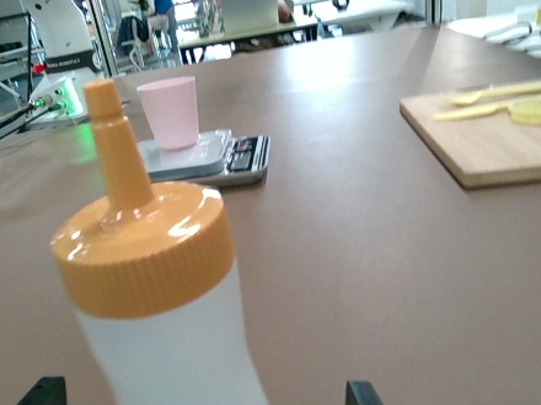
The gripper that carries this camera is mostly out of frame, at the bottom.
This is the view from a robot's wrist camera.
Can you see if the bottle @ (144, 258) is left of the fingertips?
yep
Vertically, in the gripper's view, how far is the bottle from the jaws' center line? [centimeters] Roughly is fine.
5 cm up
